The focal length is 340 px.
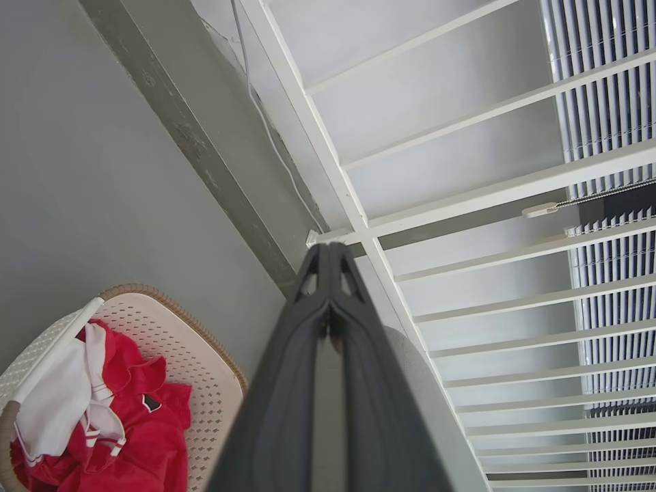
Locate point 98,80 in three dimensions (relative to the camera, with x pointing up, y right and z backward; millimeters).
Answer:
(274, -379, -519)

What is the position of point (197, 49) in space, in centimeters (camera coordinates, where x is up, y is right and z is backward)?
(41.6, -27.5, -67.9)

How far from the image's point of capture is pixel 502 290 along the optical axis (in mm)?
1116

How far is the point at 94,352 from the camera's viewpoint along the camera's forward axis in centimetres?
39.0

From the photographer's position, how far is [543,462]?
1.364m

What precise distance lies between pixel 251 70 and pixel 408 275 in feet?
2.366

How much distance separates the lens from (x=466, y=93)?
34.06 inches

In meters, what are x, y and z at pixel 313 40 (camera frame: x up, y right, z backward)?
(0.523, -0.036, -0.830)

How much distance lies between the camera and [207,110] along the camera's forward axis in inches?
26.04

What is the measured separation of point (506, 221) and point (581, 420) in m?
0.785

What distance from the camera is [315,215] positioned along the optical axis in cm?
103.7

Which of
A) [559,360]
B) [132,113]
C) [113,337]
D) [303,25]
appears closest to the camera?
[113,337]

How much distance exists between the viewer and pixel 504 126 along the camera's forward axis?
90.1 cm

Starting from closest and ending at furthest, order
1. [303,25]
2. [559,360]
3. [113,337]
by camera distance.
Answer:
1. [113,337]
2. [303,25]
3. [559,360]

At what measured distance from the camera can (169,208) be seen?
0.601 meters

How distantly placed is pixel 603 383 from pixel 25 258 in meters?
1.519

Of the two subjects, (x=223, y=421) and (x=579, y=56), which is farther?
(x=579, y=56)

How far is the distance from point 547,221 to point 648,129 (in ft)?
1.123

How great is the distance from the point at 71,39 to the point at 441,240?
3.396ft

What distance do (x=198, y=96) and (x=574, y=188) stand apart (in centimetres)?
89.6

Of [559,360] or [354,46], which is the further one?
[559,360]

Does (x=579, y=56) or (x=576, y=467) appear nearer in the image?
(x=579, y=56)

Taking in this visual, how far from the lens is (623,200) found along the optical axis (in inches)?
32.22
